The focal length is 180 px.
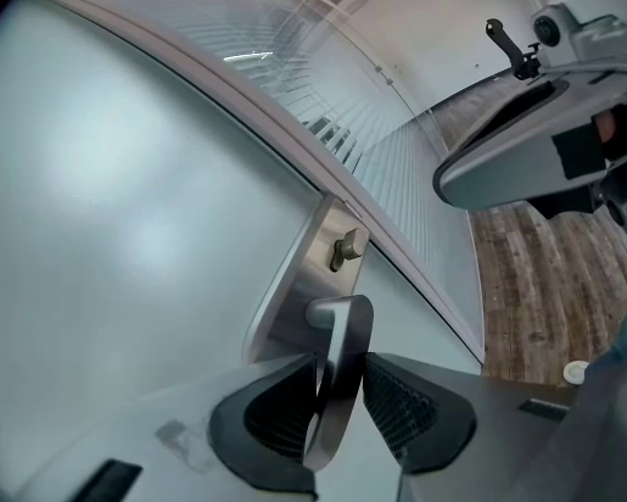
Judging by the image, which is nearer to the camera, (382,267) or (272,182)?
(272,182)

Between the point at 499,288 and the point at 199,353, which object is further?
the point at 499,288

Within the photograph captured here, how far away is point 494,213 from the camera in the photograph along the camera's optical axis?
867 mm

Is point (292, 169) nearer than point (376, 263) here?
Yes

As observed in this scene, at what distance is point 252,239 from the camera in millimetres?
170

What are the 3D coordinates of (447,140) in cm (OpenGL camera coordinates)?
(164.6, 144.6, -180.0)

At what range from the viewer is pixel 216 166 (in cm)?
16.6

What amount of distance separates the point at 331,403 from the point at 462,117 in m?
3.443

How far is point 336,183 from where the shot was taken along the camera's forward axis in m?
0.217

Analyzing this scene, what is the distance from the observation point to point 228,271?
149 millimetres

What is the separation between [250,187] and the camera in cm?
18.2

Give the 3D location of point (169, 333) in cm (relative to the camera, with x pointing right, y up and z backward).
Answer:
(-10.5, -5.6, -10.9)

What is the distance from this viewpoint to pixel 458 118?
6.264ft

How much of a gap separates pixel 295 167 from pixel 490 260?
3.770 feet

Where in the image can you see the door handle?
[348, 321]

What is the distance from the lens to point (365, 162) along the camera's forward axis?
0.330 meters

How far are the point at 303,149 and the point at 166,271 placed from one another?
0.181m

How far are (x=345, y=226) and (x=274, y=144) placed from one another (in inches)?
4.61
